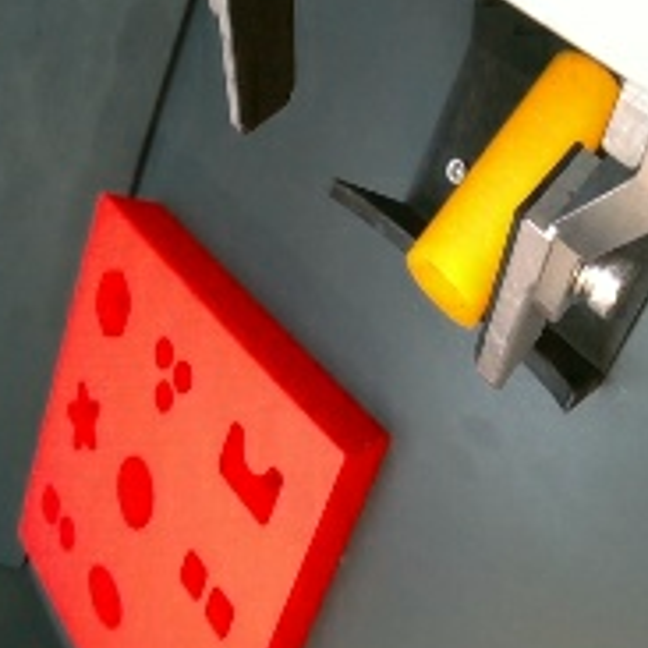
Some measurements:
The spot at <370, 40> or the spot at <504, 178>: which one is farther away from the camera? Reply in plain English.
Of the pair the spot at <370, 40> and the spot at <504, 178>, the one farther out is the spot at <370, 40>.
what depth is the spot at <302, 217> at
[inches] Reply in plain English.
The camera sees the spot at <302, 217> at a depth of 13.7 inches.
Work out how far the spot at <589, 472> is from the camera's viewpoint. [inches] Reply in plain English.
The estimated depth of the spot at <589, 472> from the camera is 10.1 inches.
Is the spot at <26, 299> at less than 30 inches from the camera?
yes
How far is it from the spot at <394, 508> over to the spot at <370, 40>, in inches? Reply in plain English.
Between the spot at <394, 508> and the spot at <370, 40>, the distance is 8.0 inches.
